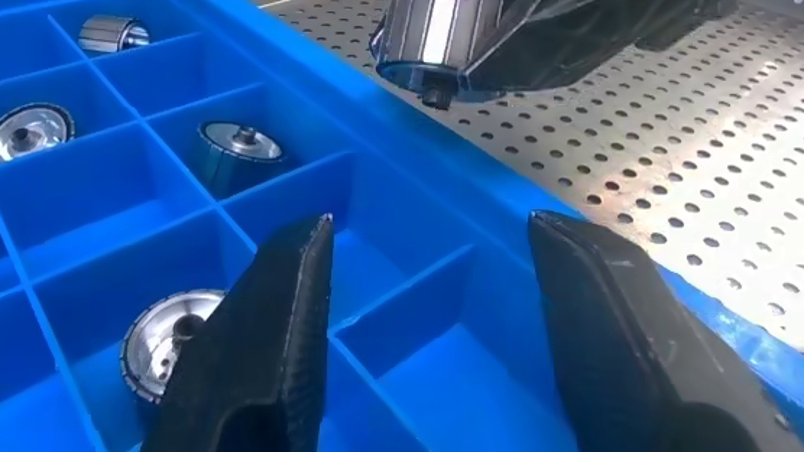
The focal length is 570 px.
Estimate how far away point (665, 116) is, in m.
0.308
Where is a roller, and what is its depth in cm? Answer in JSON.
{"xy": [168, 342], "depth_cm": 14.9}
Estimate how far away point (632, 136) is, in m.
0.292
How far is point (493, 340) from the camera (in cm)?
16.9
